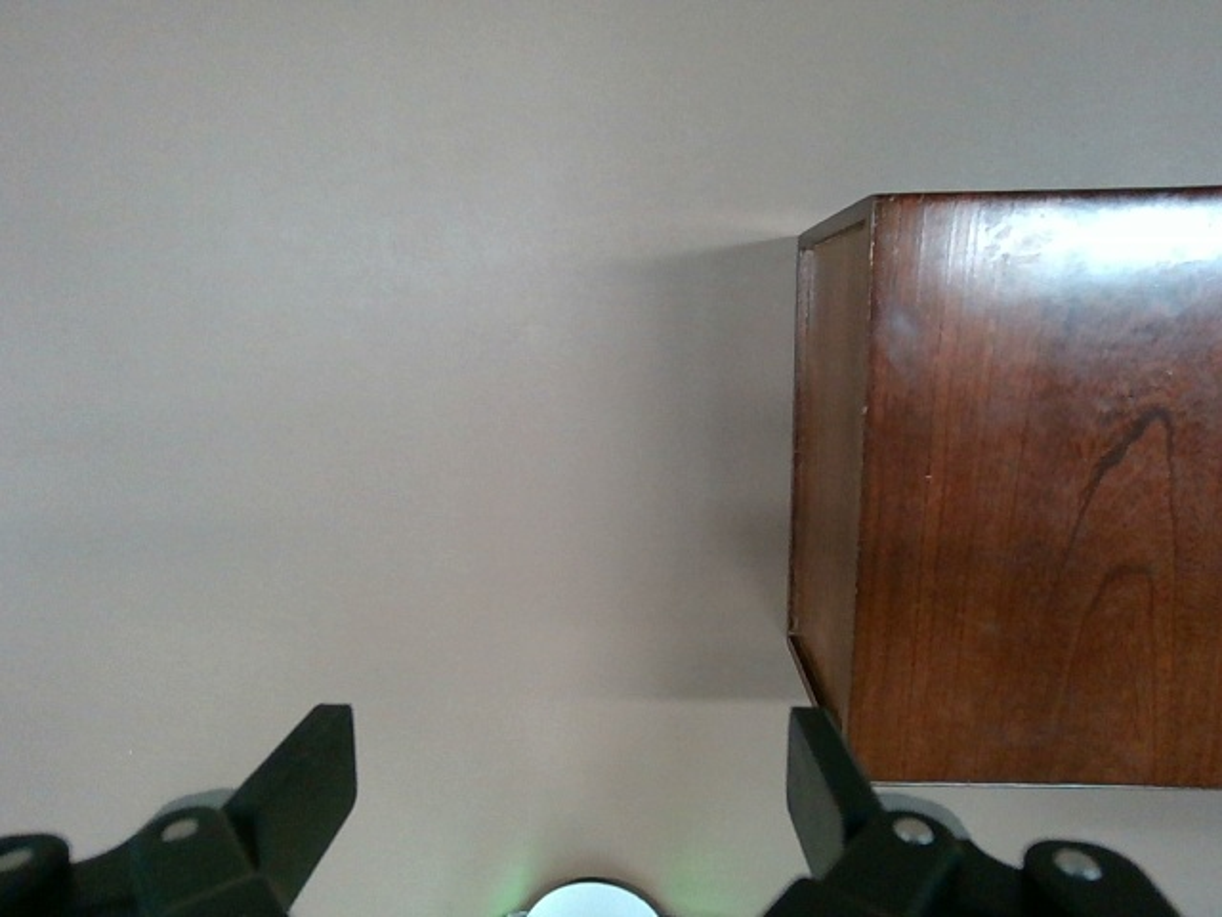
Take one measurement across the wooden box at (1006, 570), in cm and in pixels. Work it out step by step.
Physical size ≈ 33.8 cm
Edge pixels: (1006, 193), (1006, 780)
Size in the image = 780 - 193 = 587 px
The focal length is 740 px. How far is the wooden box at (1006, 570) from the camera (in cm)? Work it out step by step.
Depth = focal length × physical size / size in the image = 740 × 33.8 / 587 = 42.6 cm
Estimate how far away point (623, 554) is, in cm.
64.7
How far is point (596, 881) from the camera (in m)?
0.705
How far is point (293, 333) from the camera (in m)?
0.624
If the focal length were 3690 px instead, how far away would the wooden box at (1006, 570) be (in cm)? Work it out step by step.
Depth = focal length × physical size / size in the image = 3690 × 33.8 / 587 = 212.5 cm
